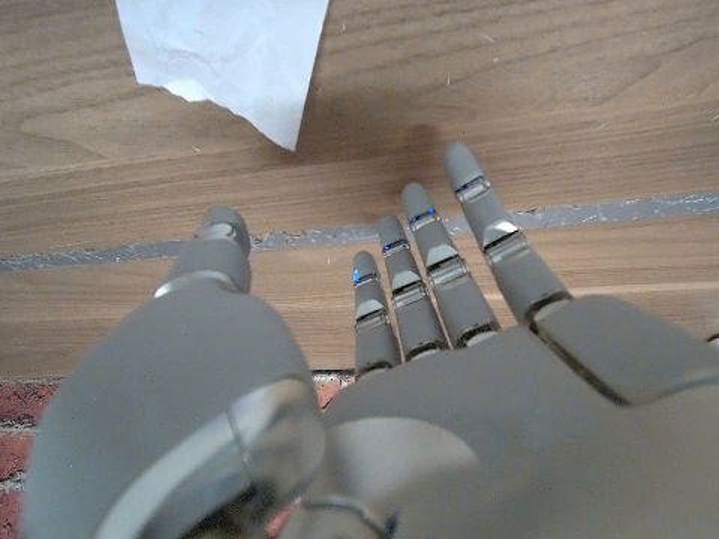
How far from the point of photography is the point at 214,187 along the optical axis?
0.718 feet

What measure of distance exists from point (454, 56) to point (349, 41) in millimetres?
46

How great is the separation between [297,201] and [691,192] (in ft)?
0.811

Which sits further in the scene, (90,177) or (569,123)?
(90,177)

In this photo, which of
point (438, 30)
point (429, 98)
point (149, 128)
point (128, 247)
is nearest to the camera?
point (438, 30)

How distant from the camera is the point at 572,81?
149 mm

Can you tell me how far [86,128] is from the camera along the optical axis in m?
0.193

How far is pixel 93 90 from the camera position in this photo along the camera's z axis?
176mm

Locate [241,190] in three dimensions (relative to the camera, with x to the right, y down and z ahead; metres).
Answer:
(-0.073, -0.045, 0.219)

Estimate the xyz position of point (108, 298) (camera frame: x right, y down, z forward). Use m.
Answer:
(-0.239, 0.027, 0.343)

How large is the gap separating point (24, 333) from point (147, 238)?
28.8 centimetres

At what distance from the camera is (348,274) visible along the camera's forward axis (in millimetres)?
283

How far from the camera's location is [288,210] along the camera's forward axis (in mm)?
228

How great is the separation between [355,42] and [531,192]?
0.424 feet

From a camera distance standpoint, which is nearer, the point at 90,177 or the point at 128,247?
the point at 90,177

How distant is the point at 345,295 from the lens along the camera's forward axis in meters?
0.311

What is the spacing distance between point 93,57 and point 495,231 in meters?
0.189

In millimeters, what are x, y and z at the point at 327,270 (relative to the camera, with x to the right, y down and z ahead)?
(-25, 1, 280)

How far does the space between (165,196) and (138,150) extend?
3.3cm

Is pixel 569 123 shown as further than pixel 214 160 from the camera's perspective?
No

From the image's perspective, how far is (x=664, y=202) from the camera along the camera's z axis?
0.198 metres

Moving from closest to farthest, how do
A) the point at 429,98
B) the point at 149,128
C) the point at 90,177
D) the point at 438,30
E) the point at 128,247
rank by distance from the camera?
the point at 438,30, the point at 429,98, the point at 149,128, the point at 90,177, the point at 128,247

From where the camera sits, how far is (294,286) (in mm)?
304
